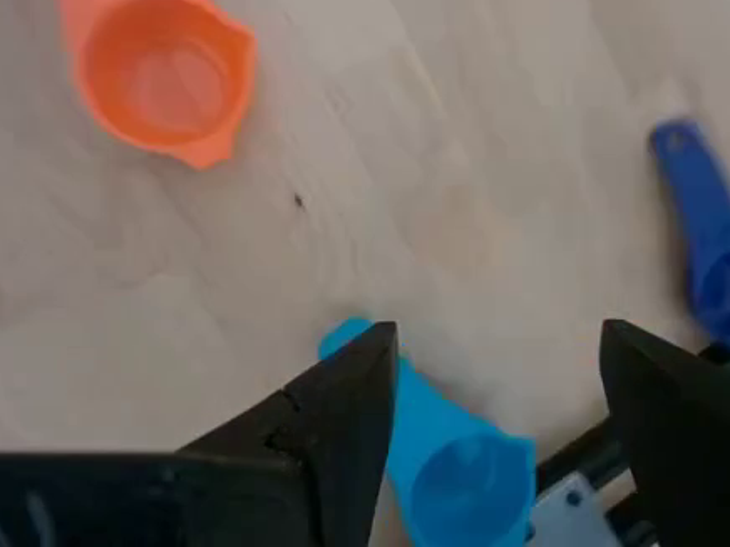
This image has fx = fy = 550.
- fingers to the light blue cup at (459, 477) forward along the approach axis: 13.3 cm
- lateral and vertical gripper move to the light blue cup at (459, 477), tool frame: left 0.3 cm, then down 16.1 cm
